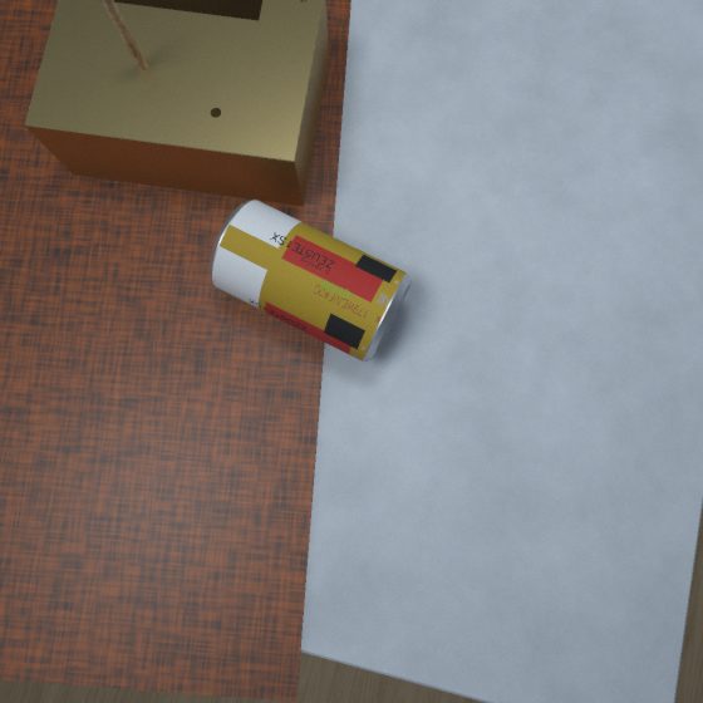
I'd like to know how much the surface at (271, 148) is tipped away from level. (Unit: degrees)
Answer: 0°.
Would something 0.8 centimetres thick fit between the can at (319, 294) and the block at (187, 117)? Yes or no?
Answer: Yes.
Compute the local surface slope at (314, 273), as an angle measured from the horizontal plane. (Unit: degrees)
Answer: 4°.
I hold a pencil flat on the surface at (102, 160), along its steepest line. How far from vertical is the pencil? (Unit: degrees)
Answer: 0°.
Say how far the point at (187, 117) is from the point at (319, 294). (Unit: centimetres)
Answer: 14.6 centimetres.
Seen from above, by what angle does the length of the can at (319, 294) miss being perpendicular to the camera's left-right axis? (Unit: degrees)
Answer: 63°.
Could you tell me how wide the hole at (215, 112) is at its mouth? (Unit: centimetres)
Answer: 0.7 centimetres.
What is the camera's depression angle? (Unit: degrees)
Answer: 80°.
